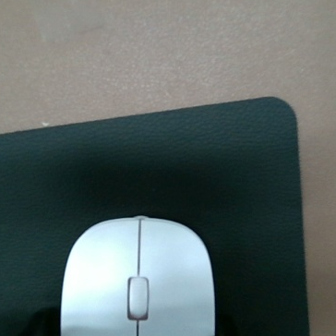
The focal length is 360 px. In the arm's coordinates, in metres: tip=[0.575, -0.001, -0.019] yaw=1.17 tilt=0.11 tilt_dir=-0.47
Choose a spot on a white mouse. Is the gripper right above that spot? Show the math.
White mouse: at (137, 310)
Spot straight below the gripper: (132, 328)
Gap right in the image ≈ 0.005 m
Gap up in the image ≈ 0.027 m
Image right, in the arm's axes = (cos(yaw), sin(yaw)) = (cos(1.17), sin(1.17)) = (0.390, 0.921)
Image up, in the arm's axes = (-sin(yaw), cos(yaw)) = (-0.921, 0.390)
Move = gap right × image right + gap up × image up = 0.005 × (0.390, 0.921) + 0.027 × (-0.921, 0.390) = (-0.023, 0.015) m
Target = tip + move = (0.575, -0.001) + (-0.023, 0.015) = (0.552, 0.014) m
Length of the move = √((-0.023)² + 0.015²) = 0.027 m
Lined up (within 0.02 m)? 0.027 ≥ 0.02, so no
